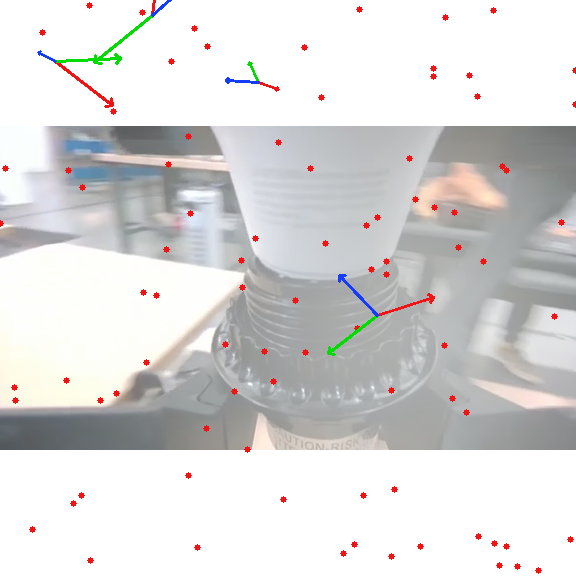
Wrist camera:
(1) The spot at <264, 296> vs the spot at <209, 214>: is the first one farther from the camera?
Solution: No.
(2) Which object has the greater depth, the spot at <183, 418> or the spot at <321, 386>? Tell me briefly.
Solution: Probably the spot at <321, 386>.
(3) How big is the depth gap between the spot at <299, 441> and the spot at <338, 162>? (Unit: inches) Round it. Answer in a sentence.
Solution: The spot at <299, 441> is 1in farther back.
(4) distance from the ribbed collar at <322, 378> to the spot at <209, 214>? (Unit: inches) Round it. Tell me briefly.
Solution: Roughly 57in in a straight line.
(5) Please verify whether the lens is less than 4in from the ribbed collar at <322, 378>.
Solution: Yes.
